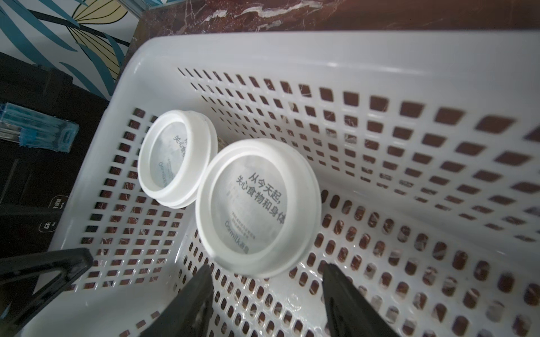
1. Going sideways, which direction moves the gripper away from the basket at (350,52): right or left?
left
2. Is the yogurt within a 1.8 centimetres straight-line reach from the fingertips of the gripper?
no
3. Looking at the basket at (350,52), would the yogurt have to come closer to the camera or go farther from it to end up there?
closer
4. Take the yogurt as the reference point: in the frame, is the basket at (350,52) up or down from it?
up
